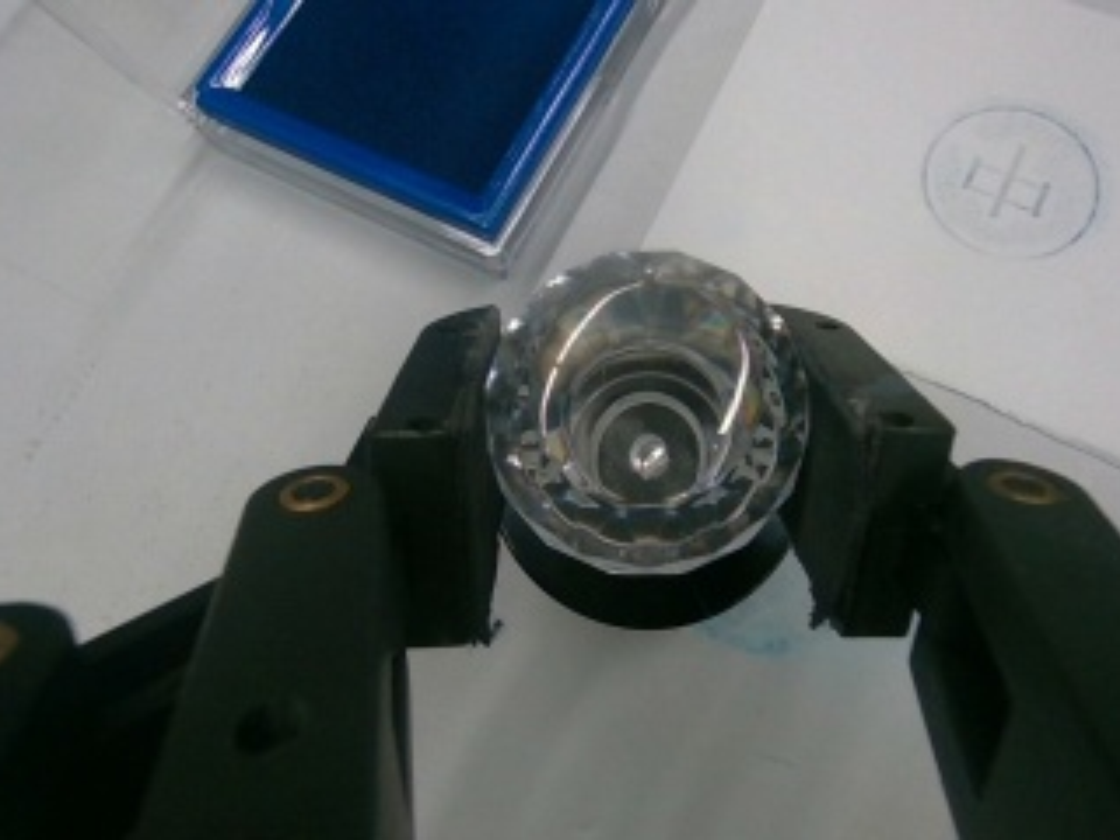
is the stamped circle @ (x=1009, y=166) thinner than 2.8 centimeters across No.
